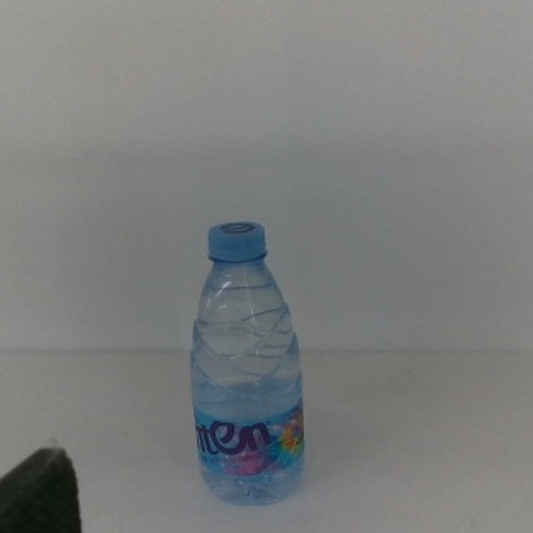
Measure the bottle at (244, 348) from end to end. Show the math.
Real size ≈ 16.5 cm
Opposite edges: (240, 222), (250, 502)
Size in the image = √((250 − 240)² + (502 − 222)²) = 280 px
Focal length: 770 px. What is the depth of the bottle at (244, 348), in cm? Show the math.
Distance from the camera = focal length × real size ÷ size in the image = 770 × 16.5 ÷ 280 = 45.4 cm
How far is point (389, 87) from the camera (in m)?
0.567
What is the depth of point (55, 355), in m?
0.680
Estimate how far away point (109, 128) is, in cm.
60.2
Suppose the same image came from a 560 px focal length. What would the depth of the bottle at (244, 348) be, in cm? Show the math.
Distance from the camera = focal length × real size ÷ size in the image = 560 × 16.5 ÷ 280 = 33.0 cm
